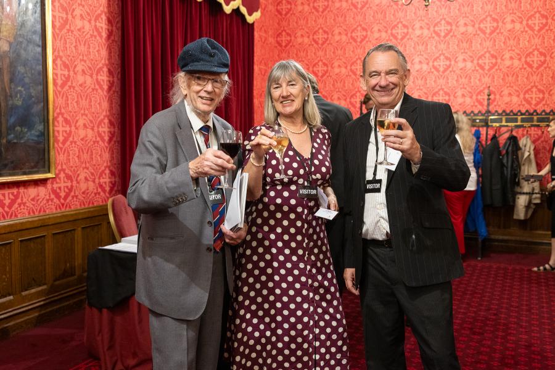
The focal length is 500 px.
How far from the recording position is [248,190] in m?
2.15

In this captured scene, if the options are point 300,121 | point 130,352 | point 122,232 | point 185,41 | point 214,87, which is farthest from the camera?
point 185,41

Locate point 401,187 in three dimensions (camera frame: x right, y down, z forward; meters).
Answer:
(0.49, 0.01, 1.98)

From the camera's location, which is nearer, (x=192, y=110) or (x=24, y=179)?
(x=192, y=110)

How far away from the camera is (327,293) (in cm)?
232

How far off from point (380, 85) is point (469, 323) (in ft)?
8.72

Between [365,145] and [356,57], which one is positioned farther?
[356,57]

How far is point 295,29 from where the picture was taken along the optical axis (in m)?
7.63

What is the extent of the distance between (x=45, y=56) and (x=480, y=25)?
539cm

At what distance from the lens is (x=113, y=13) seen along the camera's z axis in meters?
4.47

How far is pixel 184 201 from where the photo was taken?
5.46ft

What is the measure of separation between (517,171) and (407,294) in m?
4.97

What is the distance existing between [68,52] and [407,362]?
3482mm

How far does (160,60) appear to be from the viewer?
16.0 ft

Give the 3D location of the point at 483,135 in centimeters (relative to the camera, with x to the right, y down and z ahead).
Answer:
(277, -67, 675)

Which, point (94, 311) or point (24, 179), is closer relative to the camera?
point (94, 311)

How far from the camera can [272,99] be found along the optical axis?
236 centimetres

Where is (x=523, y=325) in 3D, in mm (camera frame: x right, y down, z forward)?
(1907, 1091, 3877)

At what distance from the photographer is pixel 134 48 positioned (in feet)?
15.2

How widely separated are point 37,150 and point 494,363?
3.59 meters

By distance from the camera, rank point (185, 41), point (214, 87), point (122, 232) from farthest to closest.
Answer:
point (185, 41)
point (122, 232)
point (214, 87)

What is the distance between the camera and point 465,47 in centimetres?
673

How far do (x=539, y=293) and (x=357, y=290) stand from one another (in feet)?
11.0
